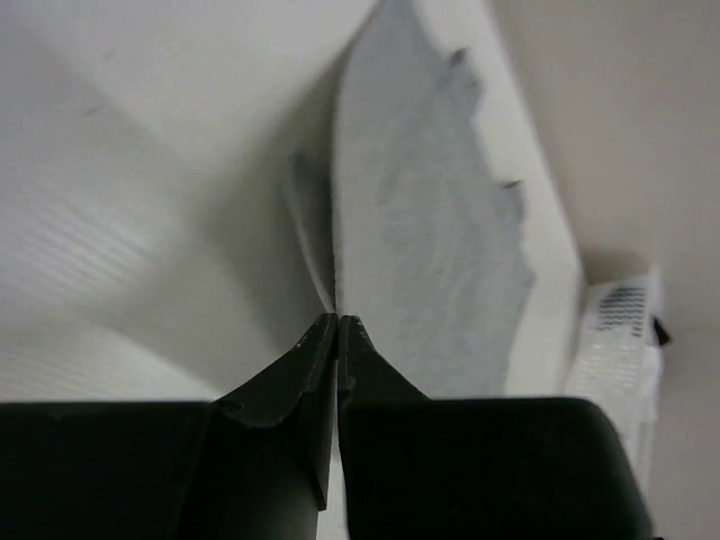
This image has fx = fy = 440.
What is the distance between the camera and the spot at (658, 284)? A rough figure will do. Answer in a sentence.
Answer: I'd say 0.75 metres.
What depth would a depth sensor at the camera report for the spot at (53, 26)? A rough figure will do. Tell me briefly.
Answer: 0.16 metres or so.
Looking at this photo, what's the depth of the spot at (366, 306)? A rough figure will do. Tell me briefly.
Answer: Close to 0.29 metres.
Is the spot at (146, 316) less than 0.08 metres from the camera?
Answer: No.
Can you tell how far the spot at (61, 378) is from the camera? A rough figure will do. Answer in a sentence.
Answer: It's roughly 0.16 metres from the lens.
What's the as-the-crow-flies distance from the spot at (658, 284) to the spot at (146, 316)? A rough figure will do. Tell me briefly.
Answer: Around 0.84 metres, point to point.
